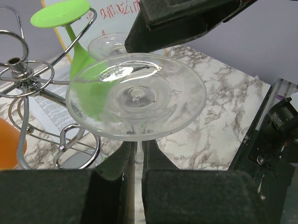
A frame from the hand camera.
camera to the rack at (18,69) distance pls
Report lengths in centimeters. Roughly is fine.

17 cm

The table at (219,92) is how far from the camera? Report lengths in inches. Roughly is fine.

25 in

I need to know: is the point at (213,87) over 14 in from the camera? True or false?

true

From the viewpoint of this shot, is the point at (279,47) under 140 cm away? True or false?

true

